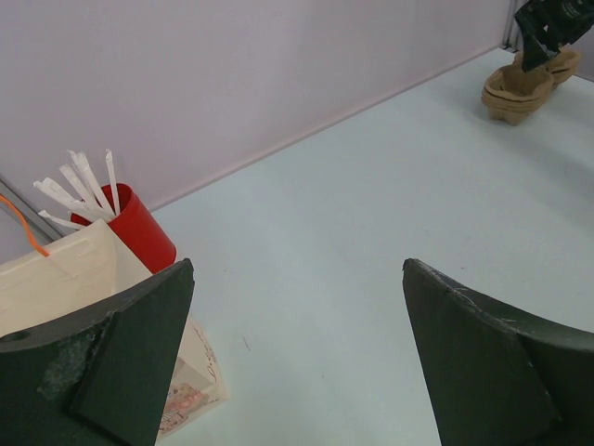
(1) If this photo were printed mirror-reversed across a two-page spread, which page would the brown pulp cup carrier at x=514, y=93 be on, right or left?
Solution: Left
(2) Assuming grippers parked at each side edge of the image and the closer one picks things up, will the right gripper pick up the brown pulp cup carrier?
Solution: Yes
